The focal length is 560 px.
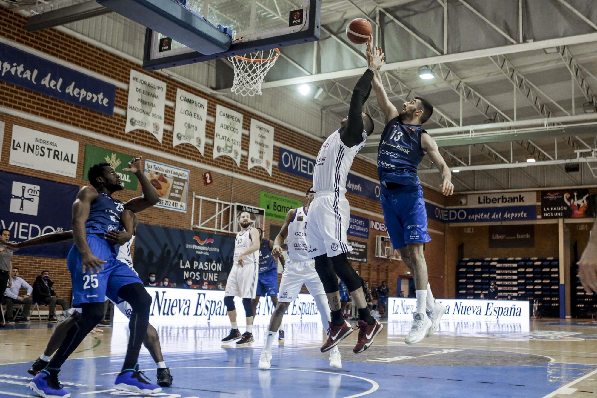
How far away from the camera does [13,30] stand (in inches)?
557

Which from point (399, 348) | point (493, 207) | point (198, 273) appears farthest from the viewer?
point (493, 207)

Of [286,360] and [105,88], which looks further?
[105,88]

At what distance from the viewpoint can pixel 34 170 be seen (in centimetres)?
1454

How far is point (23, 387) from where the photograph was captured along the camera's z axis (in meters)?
4.38

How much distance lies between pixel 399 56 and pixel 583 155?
59.8 feet

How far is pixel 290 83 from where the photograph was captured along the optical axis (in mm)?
18484

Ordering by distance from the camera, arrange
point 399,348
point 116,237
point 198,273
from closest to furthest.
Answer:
point 116,237, point 399,348, point 198,273

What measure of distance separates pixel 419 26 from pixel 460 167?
1345 cm

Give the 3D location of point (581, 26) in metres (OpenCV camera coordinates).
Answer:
(7.14, -4.35, 14.23)

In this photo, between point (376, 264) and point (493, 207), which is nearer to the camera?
point (376, 264)

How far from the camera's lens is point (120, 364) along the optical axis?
5.88m

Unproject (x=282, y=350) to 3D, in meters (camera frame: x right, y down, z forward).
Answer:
(-0.22, 2.13, 7.95)

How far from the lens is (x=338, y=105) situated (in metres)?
24.9

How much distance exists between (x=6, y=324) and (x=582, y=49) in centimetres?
1976

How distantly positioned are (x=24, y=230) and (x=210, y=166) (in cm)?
697

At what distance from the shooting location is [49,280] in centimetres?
1433

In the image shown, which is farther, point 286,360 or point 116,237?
point 286,360

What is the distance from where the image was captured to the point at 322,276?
212 inches

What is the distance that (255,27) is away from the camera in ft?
29.3

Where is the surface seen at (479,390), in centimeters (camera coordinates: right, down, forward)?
(147, 156, 459)

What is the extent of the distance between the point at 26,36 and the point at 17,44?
346 mm

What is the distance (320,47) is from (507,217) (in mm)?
20712
